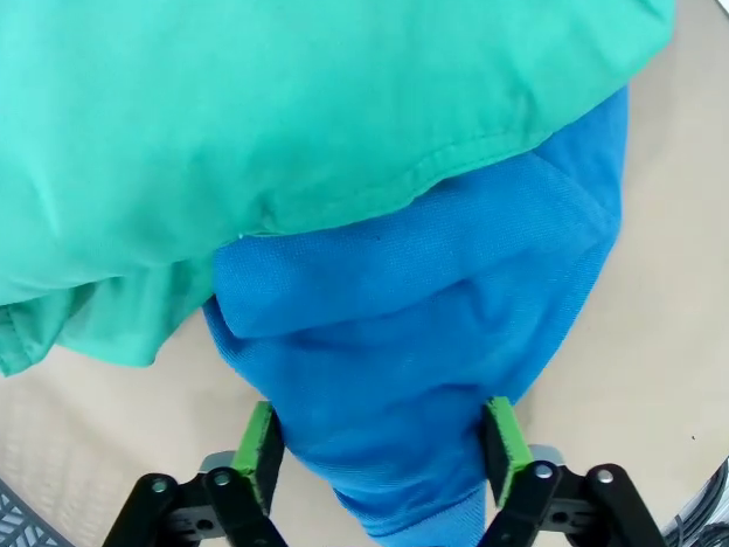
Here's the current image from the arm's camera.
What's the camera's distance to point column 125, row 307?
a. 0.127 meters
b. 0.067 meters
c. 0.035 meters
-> a
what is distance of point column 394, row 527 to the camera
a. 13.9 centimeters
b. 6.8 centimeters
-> a
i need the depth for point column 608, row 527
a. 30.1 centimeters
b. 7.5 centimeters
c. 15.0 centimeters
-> b
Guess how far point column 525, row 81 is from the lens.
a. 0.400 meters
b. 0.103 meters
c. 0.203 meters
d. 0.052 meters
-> b
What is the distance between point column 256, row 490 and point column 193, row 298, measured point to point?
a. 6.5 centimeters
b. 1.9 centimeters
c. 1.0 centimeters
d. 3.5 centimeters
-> a
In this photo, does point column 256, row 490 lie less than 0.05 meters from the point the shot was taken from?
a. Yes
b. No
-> b
